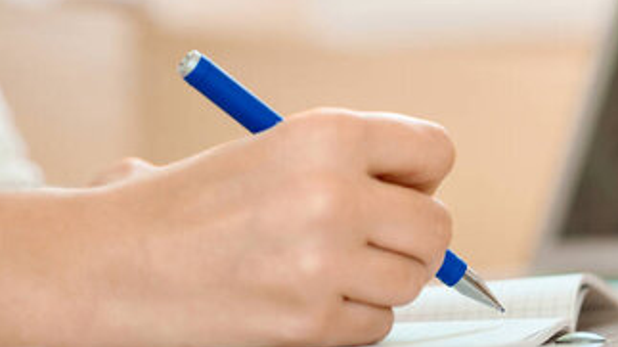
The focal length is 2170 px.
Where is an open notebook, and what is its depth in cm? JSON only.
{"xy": [408, 338], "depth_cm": 64.1}
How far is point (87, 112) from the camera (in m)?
1.702
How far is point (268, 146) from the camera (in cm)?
62.1
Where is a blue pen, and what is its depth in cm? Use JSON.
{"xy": [266, 119], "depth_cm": 69.2}
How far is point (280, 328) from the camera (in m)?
0.619
